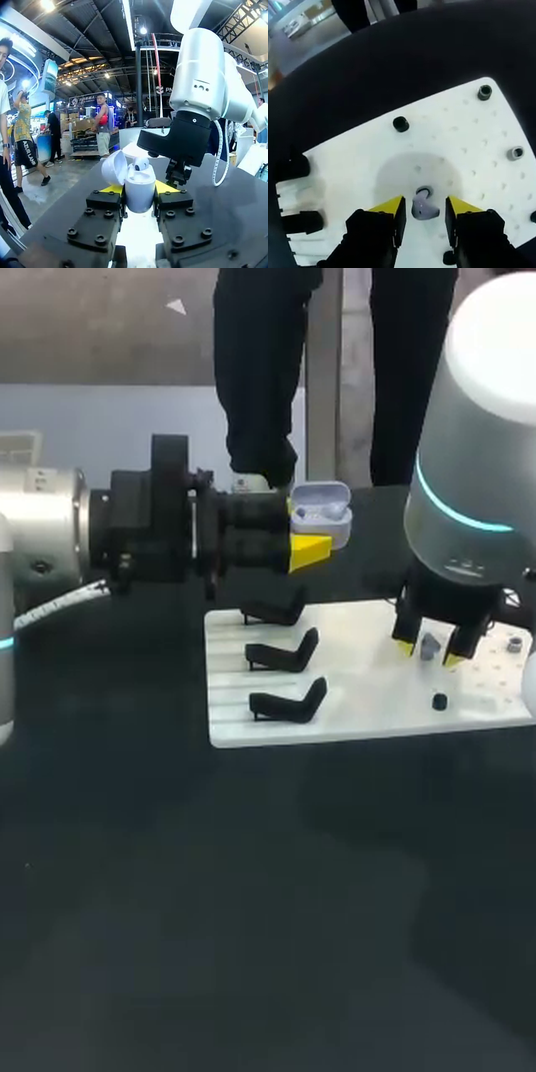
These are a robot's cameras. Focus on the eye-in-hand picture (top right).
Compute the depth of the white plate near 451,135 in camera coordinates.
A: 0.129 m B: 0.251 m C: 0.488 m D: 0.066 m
A
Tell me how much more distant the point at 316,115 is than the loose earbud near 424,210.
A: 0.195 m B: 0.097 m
B
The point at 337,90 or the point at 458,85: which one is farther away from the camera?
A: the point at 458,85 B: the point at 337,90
B
